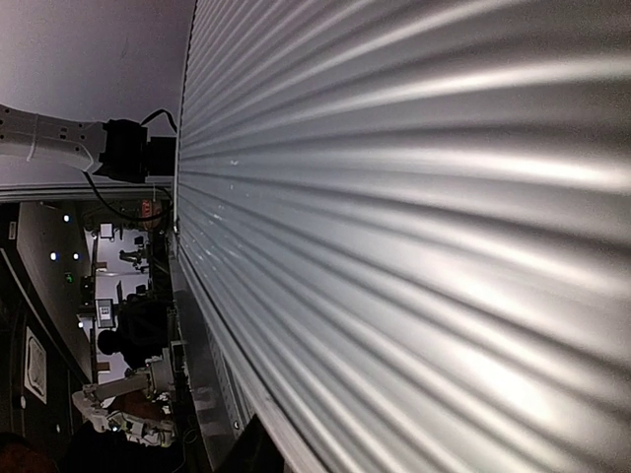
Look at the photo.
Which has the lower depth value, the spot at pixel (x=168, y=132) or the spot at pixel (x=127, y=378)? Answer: The spot at pixel (x=168, y=132) is nearer.
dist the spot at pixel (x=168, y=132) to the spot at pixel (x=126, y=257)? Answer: It's about 143.1 inches.
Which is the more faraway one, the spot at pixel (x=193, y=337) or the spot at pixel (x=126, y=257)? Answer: The spot at pixel (x=126, y=257) is more distant.
